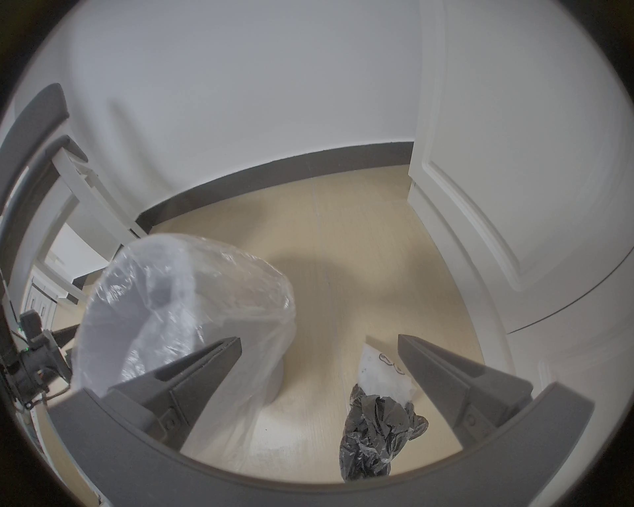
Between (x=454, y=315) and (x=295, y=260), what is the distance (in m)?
0.35

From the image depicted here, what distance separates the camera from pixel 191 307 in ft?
0.28

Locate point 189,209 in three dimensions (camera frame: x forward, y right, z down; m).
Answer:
(0.604, -0.538, -0.188)

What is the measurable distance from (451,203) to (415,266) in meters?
0.15

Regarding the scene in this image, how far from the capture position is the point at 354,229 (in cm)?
41.7

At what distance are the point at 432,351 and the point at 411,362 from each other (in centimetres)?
1.8

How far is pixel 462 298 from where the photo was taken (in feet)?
0.90

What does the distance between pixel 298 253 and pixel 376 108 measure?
0.49 meters

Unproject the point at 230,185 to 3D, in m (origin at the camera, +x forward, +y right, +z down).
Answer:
(0.557, -0.316, -0.252)

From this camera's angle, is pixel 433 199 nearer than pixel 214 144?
Yes

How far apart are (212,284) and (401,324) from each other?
30.0 cm

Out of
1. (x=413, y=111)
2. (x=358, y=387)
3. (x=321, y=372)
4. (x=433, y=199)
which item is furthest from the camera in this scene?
(x=413, y=111)

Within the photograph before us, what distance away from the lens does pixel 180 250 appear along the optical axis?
115 mm

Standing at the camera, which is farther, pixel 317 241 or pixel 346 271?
pixel 317 241

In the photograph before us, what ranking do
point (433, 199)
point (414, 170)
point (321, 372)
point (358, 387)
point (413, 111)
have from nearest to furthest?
1. point (358, 387)
2. point (321, 372)
3. point (433, 199)
4. point (414, 170)
5. point (413, 111)

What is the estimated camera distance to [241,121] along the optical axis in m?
0.40

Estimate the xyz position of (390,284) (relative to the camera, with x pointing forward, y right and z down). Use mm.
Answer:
(323, 148, 60)

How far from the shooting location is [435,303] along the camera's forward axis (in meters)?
0.28

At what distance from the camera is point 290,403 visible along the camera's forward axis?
8.92 inches

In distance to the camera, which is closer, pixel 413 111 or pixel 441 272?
pixel 441 272

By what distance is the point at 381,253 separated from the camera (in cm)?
36.6

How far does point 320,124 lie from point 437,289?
53.6cm

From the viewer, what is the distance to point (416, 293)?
30.2 cm
